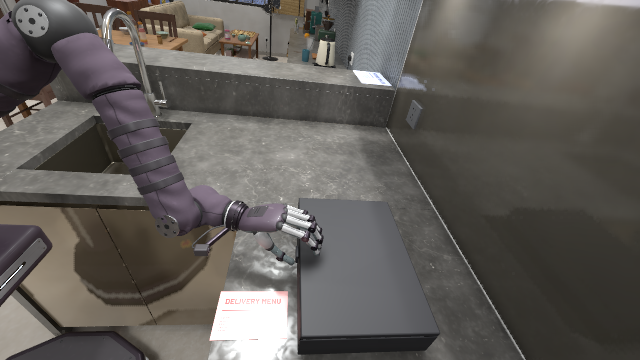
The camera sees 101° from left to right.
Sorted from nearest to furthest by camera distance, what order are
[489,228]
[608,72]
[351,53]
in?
[608,72], [489,228], [351,53]

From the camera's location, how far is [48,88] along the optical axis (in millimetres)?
2156

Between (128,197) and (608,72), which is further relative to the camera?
(128,197)

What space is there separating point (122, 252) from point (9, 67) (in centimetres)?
68.2

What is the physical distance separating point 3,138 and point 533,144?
4.988 ft

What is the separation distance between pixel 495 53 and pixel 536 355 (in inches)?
25.75

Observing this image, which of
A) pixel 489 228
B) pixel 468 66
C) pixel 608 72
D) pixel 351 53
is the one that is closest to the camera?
pixel 608 72

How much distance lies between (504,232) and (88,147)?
1432mm

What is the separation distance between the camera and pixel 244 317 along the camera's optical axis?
20.53 inches

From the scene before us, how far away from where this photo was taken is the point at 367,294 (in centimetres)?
51.3

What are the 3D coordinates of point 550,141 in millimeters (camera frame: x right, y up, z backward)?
(432, 72, -497)

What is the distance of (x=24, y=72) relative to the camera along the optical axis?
41.0cm

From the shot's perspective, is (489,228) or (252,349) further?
(489,228)

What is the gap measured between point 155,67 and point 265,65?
0.461m

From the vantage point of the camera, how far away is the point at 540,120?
0.519 meters

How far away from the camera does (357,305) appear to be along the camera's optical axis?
0.493m

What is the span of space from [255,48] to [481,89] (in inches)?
229.22

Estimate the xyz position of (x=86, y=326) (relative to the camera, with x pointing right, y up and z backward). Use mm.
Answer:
(-1036, -650, -1177)

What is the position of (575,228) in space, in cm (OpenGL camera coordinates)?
(43.0, -8.2, -44.7)

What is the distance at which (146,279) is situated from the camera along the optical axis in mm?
1000

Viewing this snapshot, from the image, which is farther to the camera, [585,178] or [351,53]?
[351,53]

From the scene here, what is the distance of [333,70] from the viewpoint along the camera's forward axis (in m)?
1.355

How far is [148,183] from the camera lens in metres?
0.456
